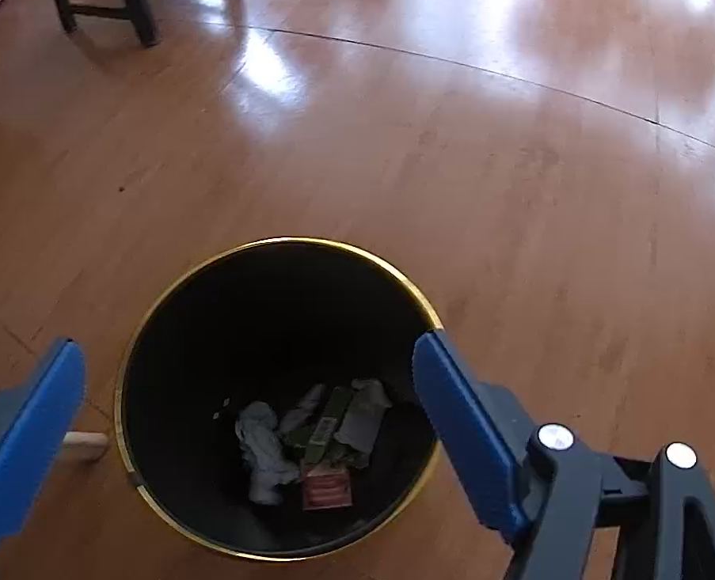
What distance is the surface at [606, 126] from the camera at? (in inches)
Approximately 29.2 inches.
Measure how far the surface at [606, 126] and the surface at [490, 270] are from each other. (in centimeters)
Approximately 36.9 centimeters.
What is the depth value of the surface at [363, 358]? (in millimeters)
Approximately 545 millimeters.
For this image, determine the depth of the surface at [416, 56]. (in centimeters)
Approximately 85.5 centimeters.
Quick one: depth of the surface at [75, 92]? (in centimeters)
Approximately 93.0 centimeters.
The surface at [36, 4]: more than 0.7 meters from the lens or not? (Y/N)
Y.
